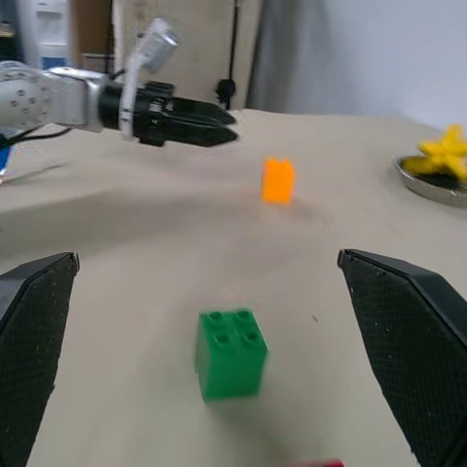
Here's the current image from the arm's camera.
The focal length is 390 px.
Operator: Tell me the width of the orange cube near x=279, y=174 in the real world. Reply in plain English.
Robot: Somewhere near 3.4 cm.
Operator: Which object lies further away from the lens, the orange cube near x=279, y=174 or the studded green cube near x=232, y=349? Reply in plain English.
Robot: The orange cube sits farther back.
